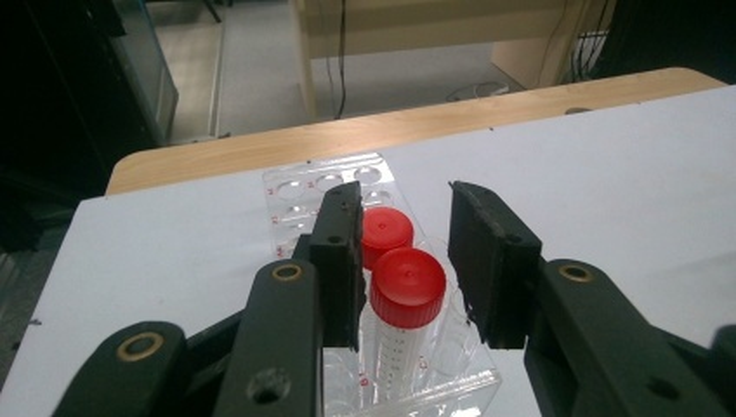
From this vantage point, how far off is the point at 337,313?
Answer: about 0.08 m
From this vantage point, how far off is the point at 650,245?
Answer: about 0.28 m
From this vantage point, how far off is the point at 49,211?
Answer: about 1.23 m
